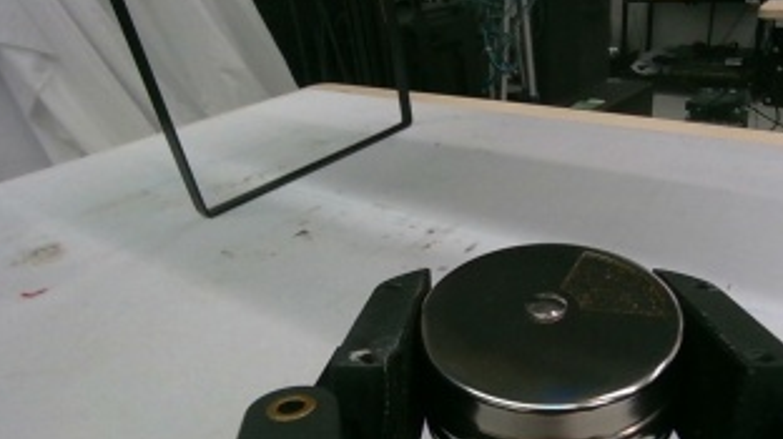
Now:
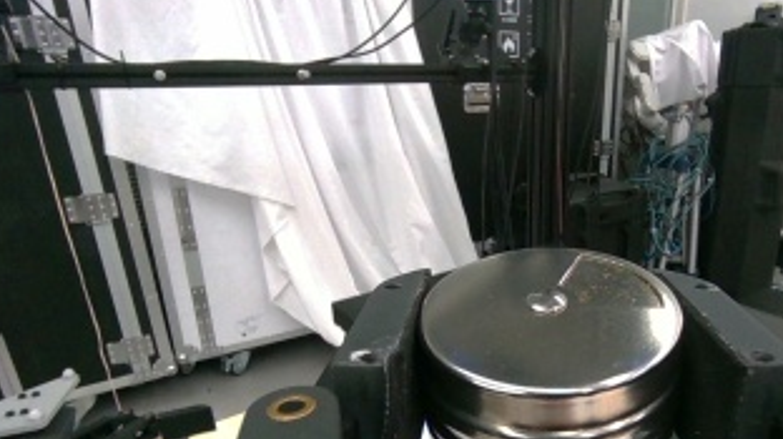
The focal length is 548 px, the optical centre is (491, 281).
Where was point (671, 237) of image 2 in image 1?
[507, 55]
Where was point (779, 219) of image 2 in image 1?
[606, 30]
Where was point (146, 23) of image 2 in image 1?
out of view
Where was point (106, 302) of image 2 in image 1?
out of view
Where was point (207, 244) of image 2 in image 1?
out of view
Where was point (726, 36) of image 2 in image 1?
out of view
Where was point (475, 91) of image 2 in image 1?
out of view
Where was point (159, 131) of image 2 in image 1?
out of view
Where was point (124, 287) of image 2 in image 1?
out of view
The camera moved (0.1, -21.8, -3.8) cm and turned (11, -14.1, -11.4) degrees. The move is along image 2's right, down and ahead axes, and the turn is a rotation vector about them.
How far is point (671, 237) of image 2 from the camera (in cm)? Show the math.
Same point in image 1: (507, 55)
Lens distortion: small
With the camera's turn undone = (507, 55) rotated by (-11, 14.1, 11.4) degrees = (675, 184)
Shift in y = 184 - 237 = -53 px
Pixels from centre = 184 - 281 = -97 px
Depth = (focal length × move down - pixels from centre × move ahead) / shift = (548 × (-21.8) - (-97) × (-3.8)) / (-53) = (-11946.4 - 368.6) / (-53) = -12315 / (-53) = 232.4 cm
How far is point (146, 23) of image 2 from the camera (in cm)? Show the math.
Same point in image 1: out of view, so can't triangulate
Depth ≈ 143.5 cm
